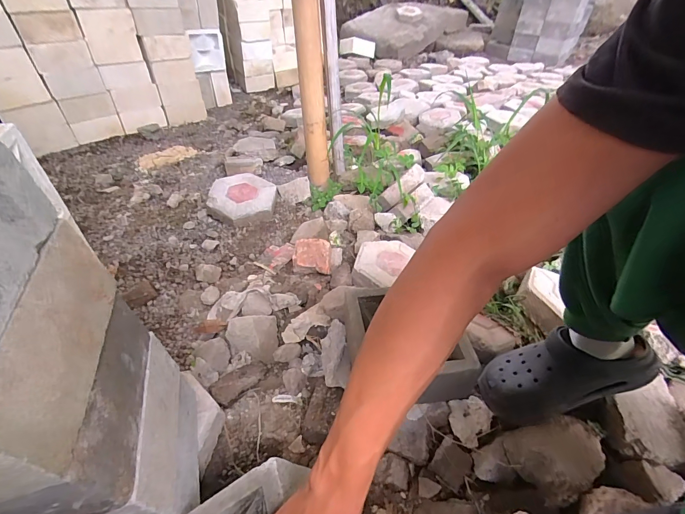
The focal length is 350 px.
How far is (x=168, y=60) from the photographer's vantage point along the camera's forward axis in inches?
57.96

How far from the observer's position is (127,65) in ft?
4.470

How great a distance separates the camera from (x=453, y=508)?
1.660 ft

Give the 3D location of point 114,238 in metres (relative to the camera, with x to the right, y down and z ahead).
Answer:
(-0.643, -0.052, 0.973)

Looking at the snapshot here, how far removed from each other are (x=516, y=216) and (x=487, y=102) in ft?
6.393

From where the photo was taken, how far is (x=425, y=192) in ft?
3.432

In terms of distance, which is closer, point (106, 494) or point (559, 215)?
point (559, 215)

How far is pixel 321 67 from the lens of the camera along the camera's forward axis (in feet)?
3.623

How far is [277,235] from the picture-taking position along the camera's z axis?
1012 mm

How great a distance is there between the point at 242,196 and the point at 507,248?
2.984ft

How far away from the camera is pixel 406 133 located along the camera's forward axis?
1.604 meters

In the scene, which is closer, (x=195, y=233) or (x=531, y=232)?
(x=531, y=232)

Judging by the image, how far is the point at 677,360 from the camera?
2.090 ft

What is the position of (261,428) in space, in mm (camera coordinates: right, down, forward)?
(-143, 302, 609)

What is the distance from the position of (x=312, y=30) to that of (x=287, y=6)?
1.658 meters

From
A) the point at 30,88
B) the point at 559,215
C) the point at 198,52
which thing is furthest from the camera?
the point at 198,52

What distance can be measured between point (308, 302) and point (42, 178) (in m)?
0.569

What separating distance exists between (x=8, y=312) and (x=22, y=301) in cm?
1.6

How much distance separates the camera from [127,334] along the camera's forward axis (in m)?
0.399

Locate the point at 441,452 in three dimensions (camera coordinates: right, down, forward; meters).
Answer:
(0.163, 0.320, 0.565)

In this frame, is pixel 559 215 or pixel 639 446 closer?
pixel 559 215

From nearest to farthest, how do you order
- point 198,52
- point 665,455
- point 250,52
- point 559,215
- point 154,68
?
point 559,215
point 665,455
point 154,68
point 198,52
point 250,52

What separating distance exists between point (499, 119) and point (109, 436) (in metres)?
1.932
